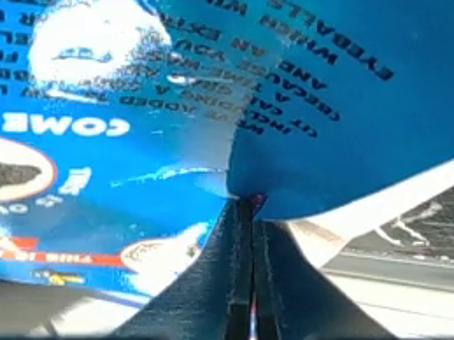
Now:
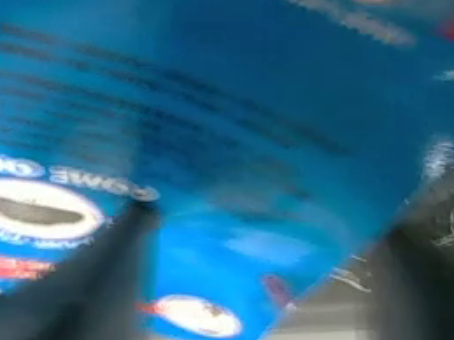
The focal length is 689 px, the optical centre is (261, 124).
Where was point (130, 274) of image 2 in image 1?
on the gripper
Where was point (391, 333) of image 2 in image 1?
on the gripper
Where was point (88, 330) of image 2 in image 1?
on the gripper
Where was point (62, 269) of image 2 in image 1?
on the gripper
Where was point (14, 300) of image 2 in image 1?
on the gripper
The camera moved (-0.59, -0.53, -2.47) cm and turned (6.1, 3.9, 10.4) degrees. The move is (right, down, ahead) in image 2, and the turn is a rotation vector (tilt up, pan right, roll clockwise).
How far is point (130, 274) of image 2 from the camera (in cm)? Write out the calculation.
Same point in image 1: it moves with the camera, so can't triangulate
Estimated depth ≈ 11.5 cm
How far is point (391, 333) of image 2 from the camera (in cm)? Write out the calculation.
Same point in image 1: it moves with the camera, so can't triangulate
Estimated depth ≈ 10.5 cm
